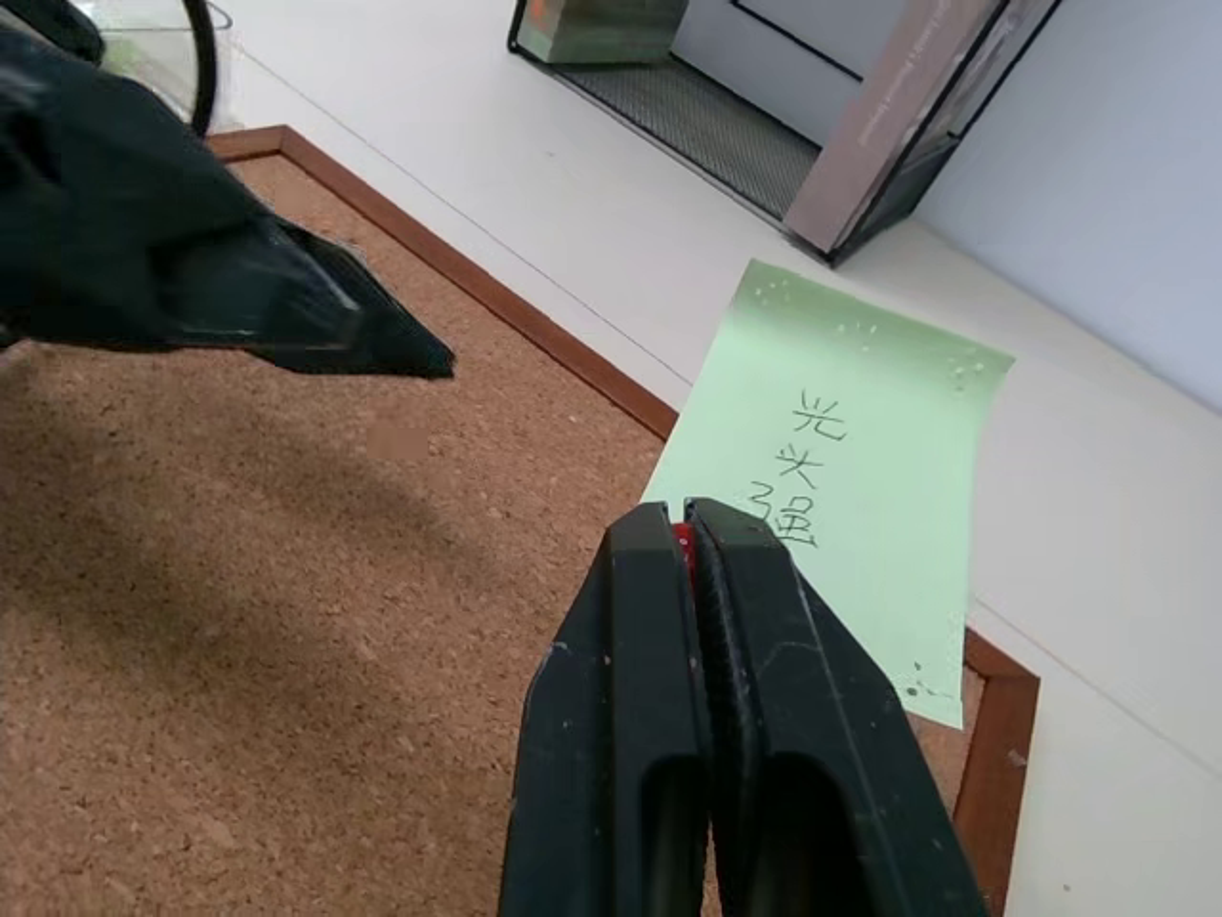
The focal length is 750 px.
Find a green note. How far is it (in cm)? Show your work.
Location: (841, 467)
Endpoints: (677, 423), (968, 537)
Apparent span = √((968 - 677)² + (537 - 423)²) = 313 px
True span ≈ 5.5 cm
Depth = focal length · true span / apparent span = 750 · 5.5 / 313 = 13.2 cm
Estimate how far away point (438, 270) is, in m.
0.31
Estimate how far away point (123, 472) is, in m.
0.20
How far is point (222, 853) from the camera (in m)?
0.15
